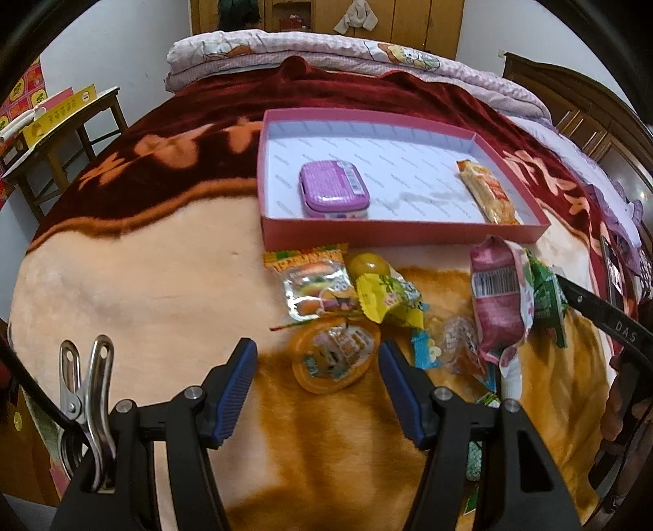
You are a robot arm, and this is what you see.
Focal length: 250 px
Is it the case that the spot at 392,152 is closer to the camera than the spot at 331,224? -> no
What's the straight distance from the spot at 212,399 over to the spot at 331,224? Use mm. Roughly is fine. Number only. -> 106
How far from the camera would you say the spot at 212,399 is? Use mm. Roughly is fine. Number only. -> 72
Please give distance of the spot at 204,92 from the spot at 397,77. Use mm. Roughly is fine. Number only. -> 588
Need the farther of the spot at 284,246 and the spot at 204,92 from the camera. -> spot at 204,92
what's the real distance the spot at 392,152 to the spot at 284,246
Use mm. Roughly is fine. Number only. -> 176
